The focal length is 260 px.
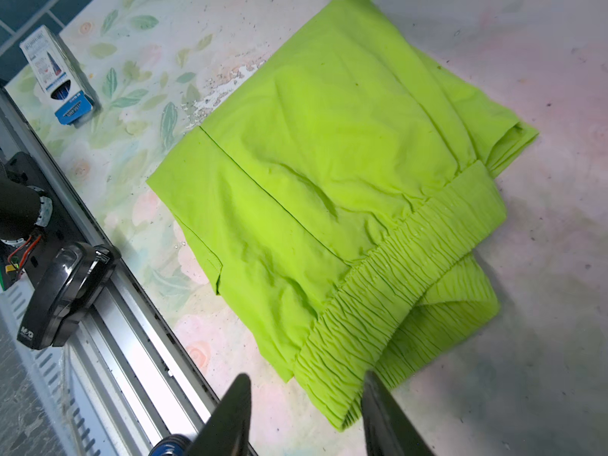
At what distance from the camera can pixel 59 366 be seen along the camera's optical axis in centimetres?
26.3

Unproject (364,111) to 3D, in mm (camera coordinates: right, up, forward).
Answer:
(54, 95, 229)

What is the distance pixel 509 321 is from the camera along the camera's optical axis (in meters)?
0.204

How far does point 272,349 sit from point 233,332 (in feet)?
0.186

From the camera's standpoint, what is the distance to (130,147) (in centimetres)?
32.5

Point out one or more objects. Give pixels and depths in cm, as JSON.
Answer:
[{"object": "box", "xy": [57, 75], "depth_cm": 36.1}]

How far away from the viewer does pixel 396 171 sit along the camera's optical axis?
214 mm

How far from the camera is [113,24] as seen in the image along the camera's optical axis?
394 mm

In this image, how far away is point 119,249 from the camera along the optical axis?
0.289 m

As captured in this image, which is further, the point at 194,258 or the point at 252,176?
the point at 194,258

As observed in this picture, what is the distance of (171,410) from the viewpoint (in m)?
0.234

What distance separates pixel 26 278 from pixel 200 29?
0.366 metres

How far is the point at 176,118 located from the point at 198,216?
0.503ft

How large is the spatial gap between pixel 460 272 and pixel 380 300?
0.061 m

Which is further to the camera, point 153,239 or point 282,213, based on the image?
point 153,239

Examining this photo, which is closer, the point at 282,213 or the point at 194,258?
the point at 282,213

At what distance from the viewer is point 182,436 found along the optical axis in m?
0.225

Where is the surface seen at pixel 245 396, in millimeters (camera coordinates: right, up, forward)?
(-19, -52, 84)
